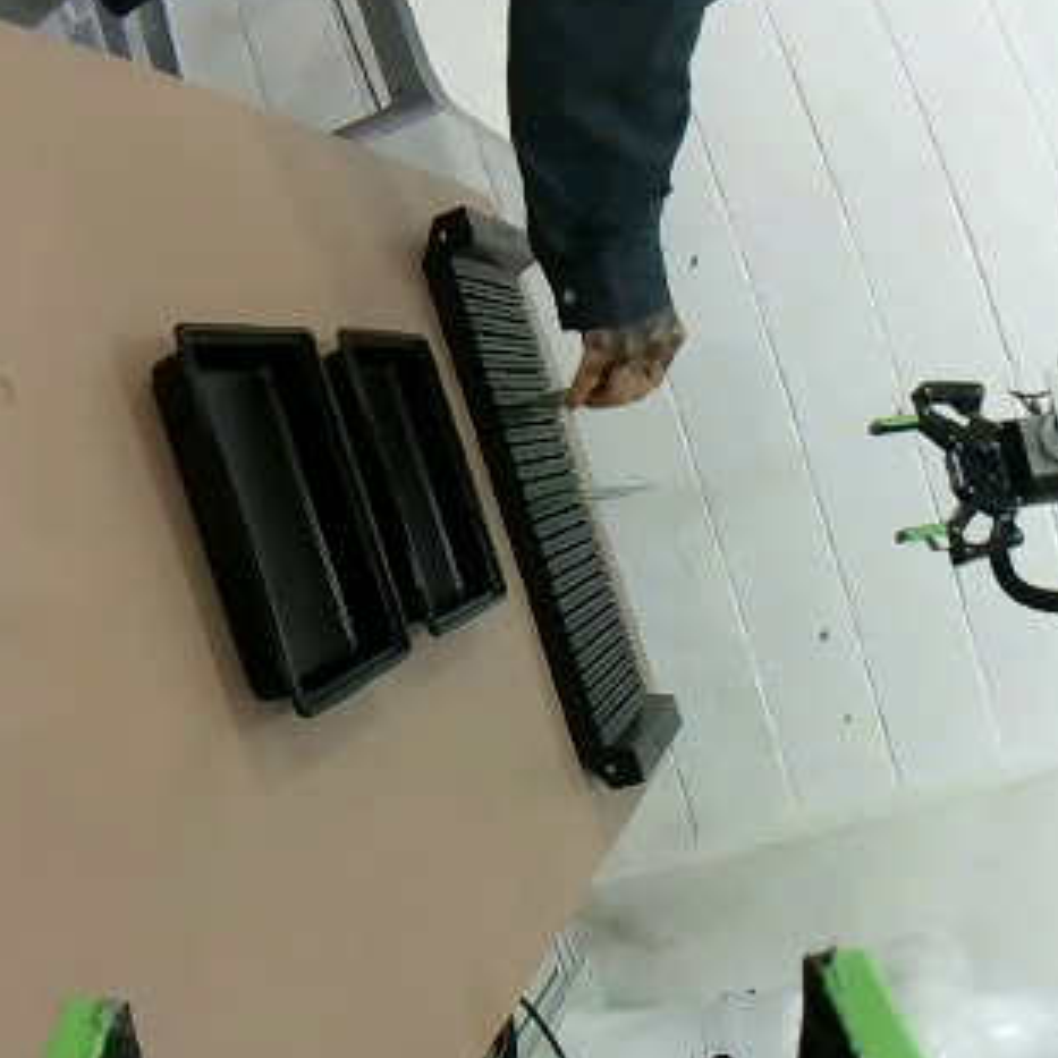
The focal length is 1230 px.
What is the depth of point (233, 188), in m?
0.667
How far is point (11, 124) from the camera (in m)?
0.488
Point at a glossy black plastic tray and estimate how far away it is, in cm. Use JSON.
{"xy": [287, 637], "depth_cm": 60.7}
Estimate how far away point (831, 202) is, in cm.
199.3
